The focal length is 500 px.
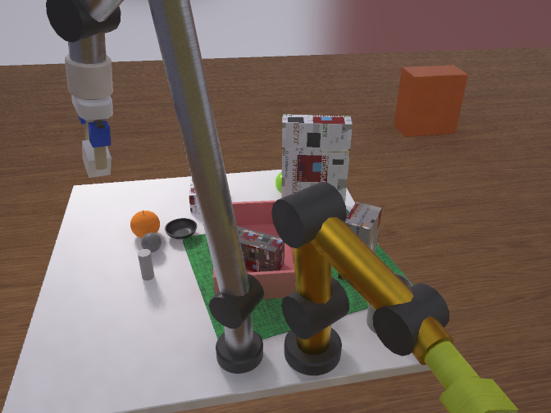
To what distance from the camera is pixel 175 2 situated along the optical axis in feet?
2.158

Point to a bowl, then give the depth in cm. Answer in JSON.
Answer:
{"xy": [180, 228], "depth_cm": 136.8}

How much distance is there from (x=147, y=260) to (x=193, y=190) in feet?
1.027

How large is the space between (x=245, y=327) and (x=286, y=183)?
0.544 m

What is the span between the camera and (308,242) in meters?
0.842

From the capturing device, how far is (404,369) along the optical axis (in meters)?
0.992

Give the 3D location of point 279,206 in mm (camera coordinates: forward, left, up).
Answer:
(834, -6, 1)

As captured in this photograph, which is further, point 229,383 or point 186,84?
point 229,383

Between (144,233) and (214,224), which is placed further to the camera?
(144,233)

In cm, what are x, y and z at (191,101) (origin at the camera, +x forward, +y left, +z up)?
(71.8, 12.0, 15.0)

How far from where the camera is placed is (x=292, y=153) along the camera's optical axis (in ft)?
4.376

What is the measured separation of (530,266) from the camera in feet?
8.271

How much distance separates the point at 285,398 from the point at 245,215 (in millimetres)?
879

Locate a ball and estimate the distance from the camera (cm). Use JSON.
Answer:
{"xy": [151, 242], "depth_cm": 126.1}

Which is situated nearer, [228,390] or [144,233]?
[228,390]

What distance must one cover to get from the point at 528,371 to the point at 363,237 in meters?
1.339

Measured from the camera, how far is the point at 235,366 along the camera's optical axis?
0.956 meters

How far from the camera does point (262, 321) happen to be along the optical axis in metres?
1.086

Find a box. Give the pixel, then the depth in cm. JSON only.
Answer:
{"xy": [261, 251], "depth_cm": 117.2}

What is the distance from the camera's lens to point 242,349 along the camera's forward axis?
3.150 feet
